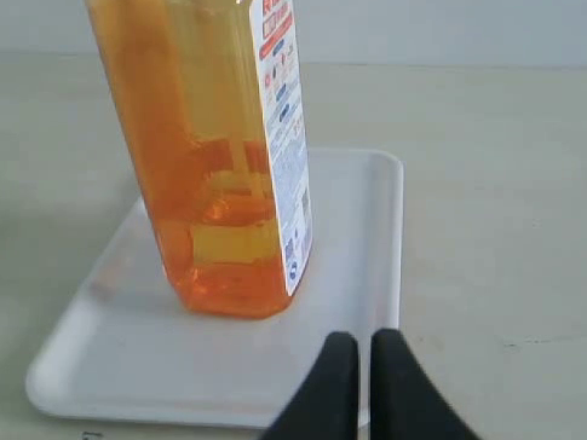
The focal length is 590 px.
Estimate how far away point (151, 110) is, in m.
0.260
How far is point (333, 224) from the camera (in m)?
0.433
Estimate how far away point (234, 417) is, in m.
0.303
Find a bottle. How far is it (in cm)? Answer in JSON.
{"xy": [194, 23], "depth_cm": 23.1}
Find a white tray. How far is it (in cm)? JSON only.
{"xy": [124, 355], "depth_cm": 33.9}
